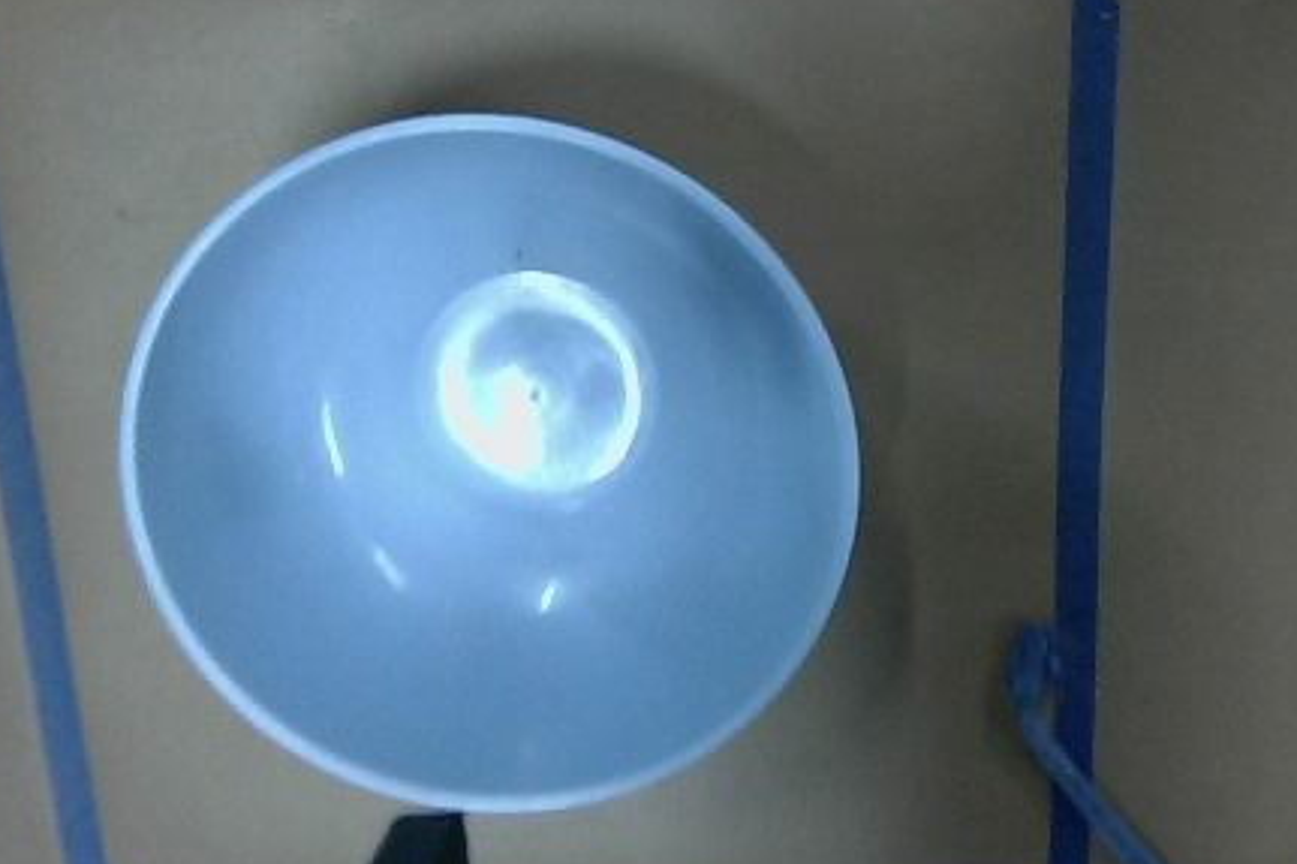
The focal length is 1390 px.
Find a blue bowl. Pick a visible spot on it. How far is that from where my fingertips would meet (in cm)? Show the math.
Where the fingertips would meet: pixel (898, 824), depth ≈ 16.0 cm
Blue bowl: pixel (492, 422), depth ≈ 30.9 cm
Forward = object depth - fingertip depth = 30.9 - 16.0 = 14.9 cm
Right of the fingertips ≈ -7.9 cm
Down from the fingertips ≈ -3.5 cm
Straight-line distance = sqrt(forward^2 + right^2 + down^2) = sqrt(14.9^2 + (-7.9)^2 + (-3.5)^2) = 17.2 cm
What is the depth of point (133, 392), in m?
0.257
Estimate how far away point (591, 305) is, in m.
0.299
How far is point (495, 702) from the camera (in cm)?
29.3
